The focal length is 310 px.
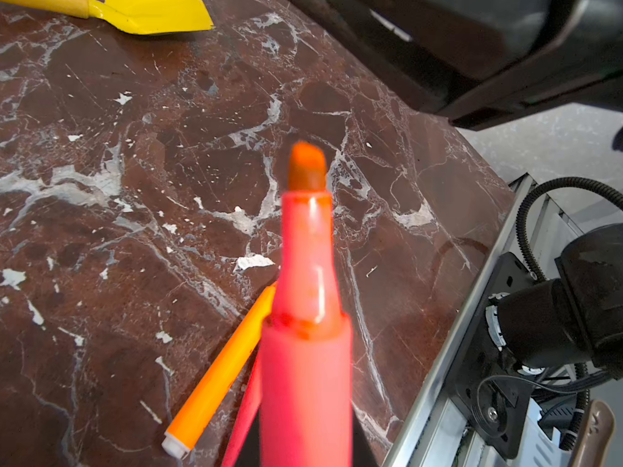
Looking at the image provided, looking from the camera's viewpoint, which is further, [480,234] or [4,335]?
[480,234]

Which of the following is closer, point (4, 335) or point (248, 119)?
point (4, 335)

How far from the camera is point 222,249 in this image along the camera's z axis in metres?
0.220

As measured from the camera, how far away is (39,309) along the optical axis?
0.527 feet

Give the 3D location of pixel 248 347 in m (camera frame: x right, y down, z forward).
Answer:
(-0.038, 0.065, 0.189)

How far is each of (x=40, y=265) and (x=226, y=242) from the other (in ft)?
0.344

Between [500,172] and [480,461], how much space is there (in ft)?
1.425

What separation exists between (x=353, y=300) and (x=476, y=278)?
0.167m

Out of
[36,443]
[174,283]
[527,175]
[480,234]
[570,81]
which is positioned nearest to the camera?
[570,81]

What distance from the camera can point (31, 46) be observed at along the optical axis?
221mm

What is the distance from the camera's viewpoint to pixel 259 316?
20.1 centimetres

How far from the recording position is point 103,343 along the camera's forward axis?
16.6 centimetres

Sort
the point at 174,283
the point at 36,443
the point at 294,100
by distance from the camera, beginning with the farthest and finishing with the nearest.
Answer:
the point at 294,100, the point at 174,283, the point at 36,443

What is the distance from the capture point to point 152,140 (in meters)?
0.234

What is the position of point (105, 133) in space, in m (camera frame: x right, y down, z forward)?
(-0.149, -0.068, 0.218)

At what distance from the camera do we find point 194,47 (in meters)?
0.299

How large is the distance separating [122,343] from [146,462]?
57 mm

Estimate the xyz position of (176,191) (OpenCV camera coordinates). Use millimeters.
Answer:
(-99, -29, 224)

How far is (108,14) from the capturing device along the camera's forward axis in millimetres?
256

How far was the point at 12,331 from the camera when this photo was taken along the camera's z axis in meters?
0.152

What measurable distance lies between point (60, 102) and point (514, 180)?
0.605 meters

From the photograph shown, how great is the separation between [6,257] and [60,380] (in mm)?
69

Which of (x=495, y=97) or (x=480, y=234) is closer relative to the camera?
(x=495, y=97)
